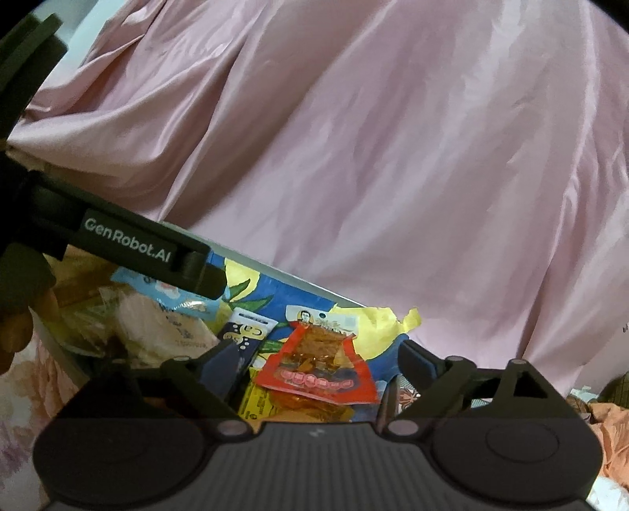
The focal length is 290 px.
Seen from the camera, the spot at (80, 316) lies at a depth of 15 cm.
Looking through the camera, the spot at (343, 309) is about 32 cm away.
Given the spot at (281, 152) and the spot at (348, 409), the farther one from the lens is the spot at (281, 152).
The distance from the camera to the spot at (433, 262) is 37 cm.
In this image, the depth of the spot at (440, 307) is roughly 40 cm.
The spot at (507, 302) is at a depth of 38 cm.
